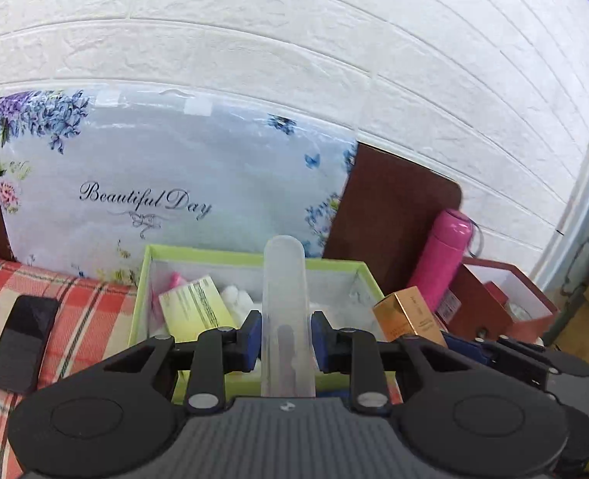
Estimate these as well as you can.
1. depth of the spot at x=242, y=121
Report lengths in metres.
0.285
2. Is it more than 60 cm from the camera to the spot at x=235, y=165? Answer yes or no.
no
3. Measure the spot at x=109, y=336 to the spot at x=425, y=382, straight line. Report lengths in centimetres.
33.1
